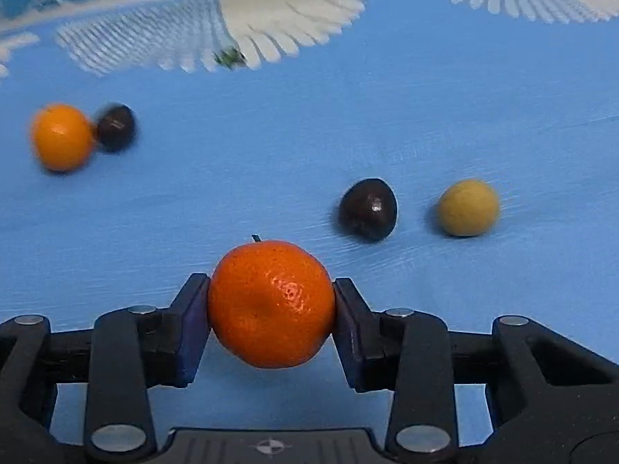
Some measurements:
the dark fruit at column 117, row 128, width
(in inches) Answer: 1 inch
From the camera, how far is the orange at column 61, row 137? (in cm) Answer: 28 centimeters
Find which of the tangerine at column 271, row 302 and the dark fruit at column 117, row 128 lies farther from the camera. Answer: the dark fruit
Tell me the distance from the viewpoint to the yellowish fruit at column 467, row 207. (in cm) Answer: 22 centimeters
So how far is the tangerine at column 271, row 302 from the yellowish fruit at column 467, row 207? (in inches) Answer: 5 inches
